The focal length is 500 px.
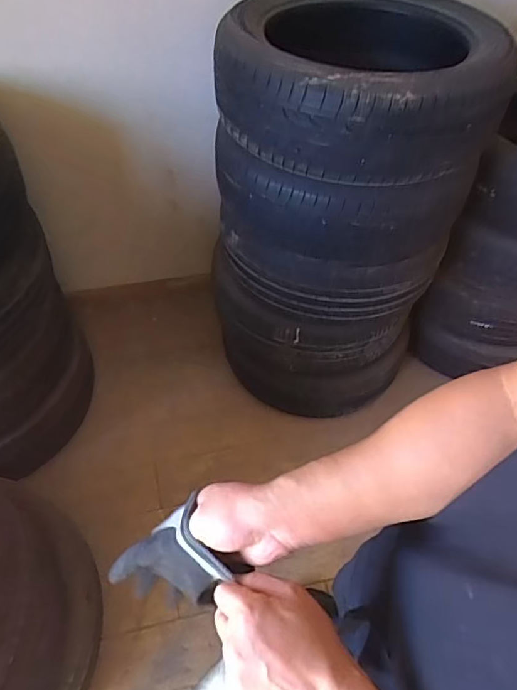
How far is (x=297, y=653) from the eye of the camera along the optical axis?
1.289 feet

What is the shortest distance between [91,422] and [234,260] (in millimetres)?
728

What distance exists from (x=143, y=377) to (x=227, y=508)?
1408mm

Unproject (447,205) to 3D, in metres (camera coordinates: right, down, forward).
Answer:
(0.439, -0.324, 1.159)

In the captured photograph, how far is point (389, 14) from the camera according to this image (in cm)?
126.6

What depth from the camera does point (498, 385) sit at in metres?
0.422

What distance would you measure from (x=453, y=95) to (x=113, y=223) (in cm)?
115.3

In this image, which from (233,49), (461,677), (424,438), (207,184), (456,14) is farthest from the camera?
(207,184)

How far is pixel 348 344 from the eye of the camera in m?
1.426

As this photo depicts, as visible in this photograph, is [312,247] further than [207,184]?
No

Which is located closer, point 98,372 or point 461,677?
point 461,677

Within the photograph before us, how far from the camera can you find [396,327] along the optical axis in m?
1.487

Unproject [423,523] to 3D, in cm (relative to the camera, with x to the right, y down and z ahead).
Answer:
(14.6, 15.7, 44.6)

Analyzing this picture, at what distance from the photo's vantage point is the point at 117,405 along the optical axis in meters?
1.705

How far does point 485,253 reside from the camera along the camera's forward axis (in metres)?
1.426

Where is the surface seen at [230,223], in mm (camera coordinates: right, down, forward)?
(-74, -324, 1318)

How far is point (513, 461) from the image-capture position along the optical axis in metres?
0.343

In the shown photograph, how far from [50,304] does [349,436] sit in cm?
98.7

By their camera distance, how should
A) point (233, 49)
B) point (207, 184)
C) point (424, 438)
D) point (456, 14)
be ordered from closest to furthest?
point (424, 438) < point (233, 49) < point (456, 14) < point (207, 184)

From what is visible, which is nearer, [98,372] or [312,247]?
[312,247]

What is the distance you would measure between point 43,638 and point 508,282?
1.476 m

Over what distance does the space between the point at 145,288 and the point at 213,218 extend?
403mm

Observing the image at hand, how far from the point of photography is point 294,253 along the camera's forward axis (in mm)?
1201
